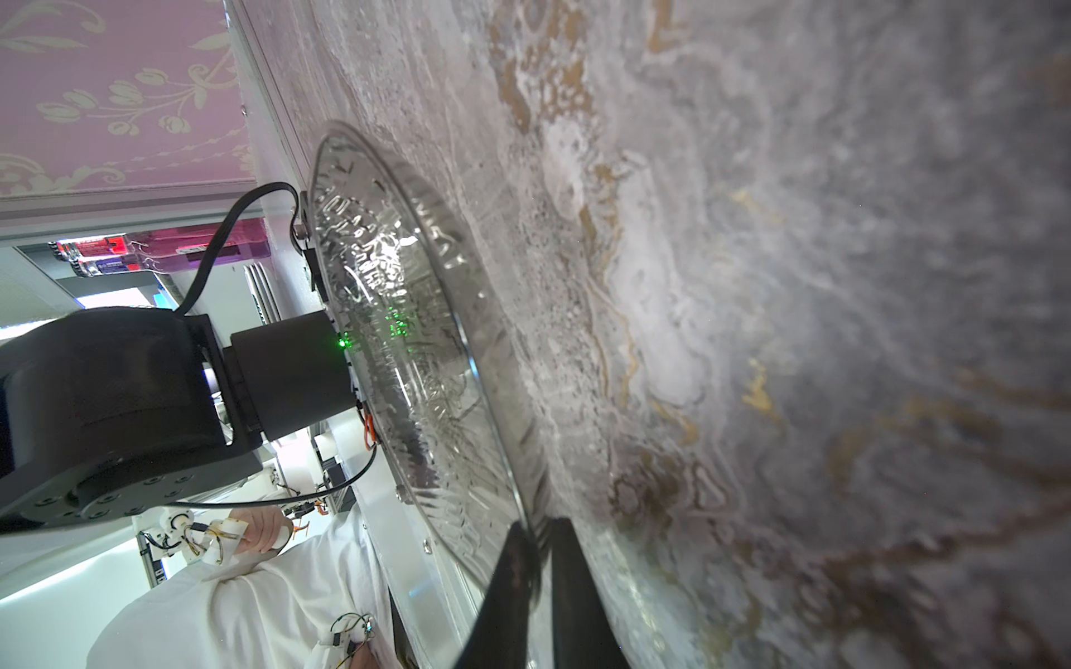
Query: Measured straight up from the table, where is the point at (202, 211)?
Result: 0.062 m
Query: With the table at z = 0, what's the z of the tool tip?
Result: 0.017 m
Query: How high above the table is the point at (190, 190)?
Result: 0.066 m
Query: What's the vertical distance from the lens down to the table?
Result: 0.056 m
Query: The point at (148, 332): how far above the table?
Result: 0.093 m
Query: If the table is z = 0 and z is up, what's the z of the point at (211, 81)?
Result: 0.020 m
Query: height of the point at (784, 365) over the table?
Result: 0.000 m
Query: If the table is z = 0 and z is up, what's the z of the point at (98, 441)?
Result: 0.113 m
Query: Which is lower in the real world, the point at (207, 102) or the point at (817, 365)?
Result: The point at (817, 365)
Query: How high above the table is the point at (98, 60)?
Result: 0.091 m
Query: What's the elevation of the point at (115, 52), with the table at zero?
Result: 0.079 m
